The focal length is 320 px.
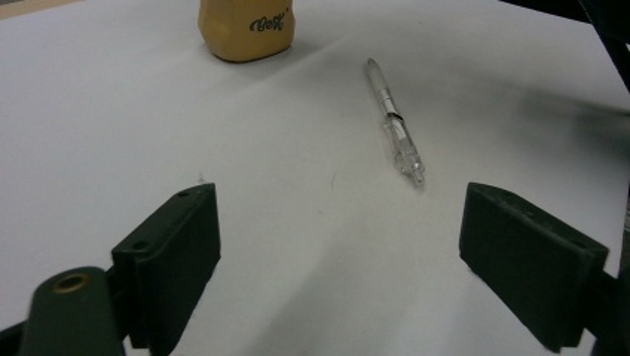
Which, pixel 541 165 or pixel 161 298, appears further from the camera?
pixel 541 165

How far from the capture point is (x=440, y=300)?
0.15 meters

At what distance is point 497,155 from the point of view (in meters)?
0.23

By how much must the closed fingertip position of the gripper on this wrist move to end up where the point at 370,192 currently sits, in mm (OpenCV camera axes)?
(24, 1, 83)

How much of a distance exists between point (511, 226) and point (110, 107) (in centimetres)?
25.5

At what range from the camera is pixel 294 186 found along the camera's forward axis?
196mm

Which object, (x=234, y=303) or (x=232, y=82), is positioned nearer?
(x=234, y=303)

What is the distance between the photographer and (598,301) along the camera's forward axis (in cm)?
6.3

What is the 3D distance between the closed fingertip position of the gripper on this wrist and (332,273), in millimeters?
61

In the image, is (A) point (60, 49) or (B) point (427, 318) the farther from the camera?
(A) point (60, 49)

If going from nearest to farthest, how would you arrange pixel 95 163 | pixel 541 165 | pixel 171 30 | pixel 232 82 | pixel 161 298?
pixel 161 298
pixel 95 163
pixel 541 165
pixel 232 82
pixel 171 30

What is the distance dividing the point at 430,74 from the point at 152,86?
0.786 ft

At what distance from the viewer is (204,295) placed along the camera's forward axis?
14.7 cm

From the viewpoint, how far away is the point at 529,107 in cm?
27.7

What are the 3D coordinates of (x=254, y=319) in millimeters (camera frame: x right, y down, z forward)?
(-27, 63, 142)

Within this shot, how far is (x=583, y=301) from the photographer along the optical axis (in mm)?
65

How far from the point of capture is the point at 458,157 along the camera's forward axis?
225mm

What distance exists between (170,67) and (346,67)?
0.503ft

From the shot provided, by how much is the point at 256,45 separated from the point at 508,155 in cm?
21.7

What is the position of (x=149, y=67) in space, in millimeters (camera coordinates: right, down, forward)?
(-138, -93, 268)

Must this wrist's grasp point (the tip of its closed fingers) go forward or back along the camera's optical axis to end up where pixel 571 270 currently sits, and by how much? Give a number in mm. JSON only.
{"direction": "back", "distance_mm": 49}

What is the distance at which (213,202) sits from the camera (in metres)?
0.09

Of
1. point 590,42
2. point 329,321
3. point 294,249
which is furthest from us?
point 590,42

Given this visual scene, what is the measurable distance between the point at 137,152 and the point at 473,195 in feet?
0.64

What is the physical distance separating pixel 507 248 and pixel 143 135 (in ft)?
0.70

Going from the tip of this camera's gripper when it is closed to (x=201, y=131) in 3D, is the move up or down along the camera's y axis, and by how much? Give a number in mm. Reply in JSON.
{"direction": "up", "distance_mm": 40}

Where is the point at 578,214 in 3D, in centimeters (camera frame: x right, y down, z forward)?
(16.4, 2.2, 19.9)
